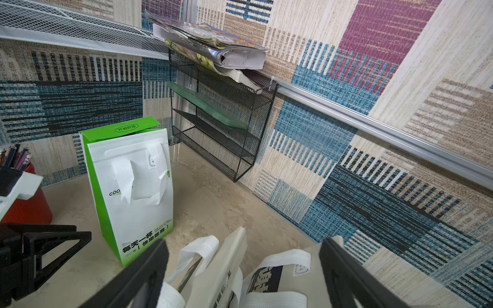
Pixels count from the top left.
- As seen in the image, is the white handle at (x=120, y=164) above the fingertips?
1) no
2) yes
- 2
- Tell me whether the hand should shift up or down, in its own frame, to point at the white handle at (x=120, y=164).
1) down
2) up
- 1
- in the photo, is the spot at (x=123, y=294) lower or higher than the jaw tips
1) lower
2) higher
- 1
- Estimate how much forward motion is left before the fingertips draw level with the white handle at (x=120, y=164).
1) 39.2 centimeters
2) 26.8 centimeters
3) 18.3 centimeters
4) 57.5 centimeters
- 3
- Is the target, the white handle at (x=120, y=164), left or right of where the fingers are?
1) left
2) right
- 1
